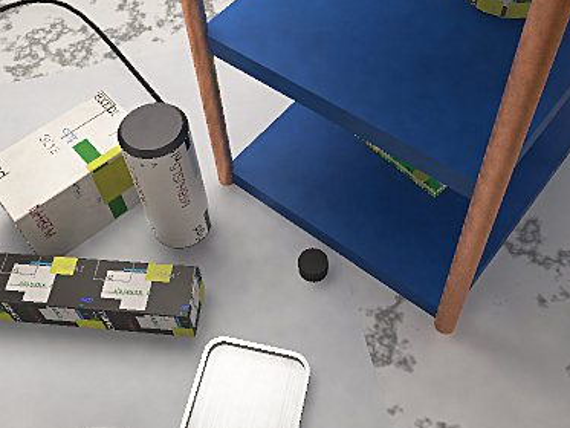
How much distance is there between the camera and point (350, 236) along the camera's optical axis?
55.1cm

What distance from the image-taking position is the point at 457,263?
43.7 centimetres

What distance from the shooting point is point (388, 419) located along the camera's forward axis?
49.0 centimetres

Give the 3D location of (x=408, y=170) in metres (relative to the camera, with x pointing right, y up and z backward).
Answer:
(0.105, 0.038, -0.573)

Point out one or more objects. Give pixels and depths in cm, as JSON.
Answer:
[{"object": "tray", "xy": [242, 422], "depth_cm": 48.9}, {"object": "can", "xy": [165, 173], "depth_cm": 48.0}, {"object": "box", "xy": [75, 292], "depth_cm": 51.3}]

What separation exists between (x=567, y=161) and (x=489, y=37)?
0.212 metres

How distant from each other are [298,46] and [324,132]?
17.4cm

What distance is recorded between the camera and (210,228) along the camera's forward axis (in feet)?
1.895

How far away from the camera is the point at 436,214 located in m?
0.559

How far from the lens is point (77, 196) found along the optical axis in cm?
53.5

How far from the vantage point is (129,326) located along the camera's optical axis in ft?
1.718

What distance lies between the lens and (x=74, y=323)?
531 mm

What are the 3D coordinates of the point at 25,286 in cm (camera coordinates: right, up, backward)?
(-20.4, -5.7, -51.8)
